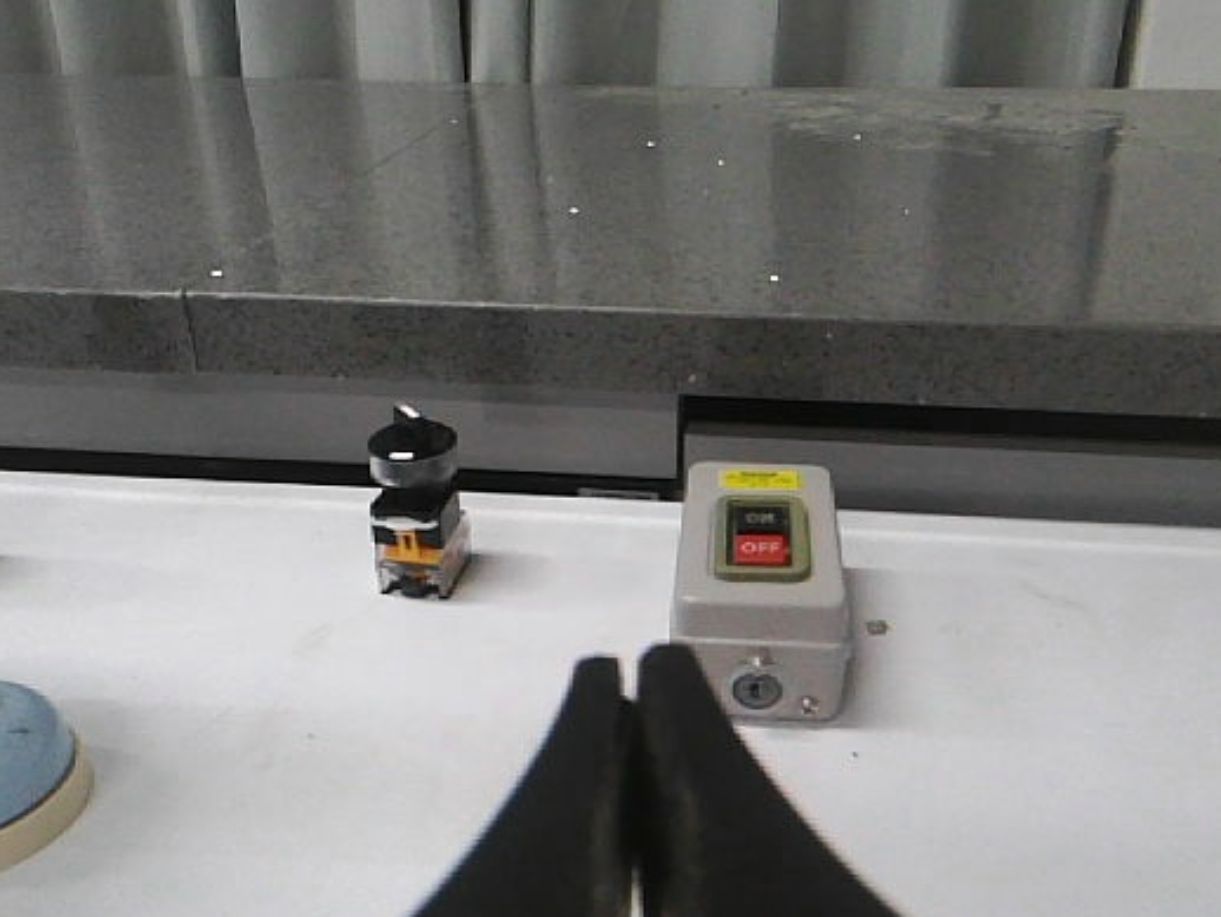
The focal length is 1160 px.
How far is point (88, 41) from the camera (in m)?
1.150
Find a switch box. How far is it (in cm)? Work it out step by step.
Pixel: (760, 585)
Opposite edges: (676, 589), (843, 594)
Apparent size = √((843 − 676)² + (594 − 589)²) = 167 px
Real size ≈ 5.5 cm
Distance = focal length × real size / apparent size = 1160 × 5.5 / 167 = 38.2 cm
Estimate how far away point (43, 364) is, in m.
0.543
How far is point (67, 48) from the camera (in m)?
1.144
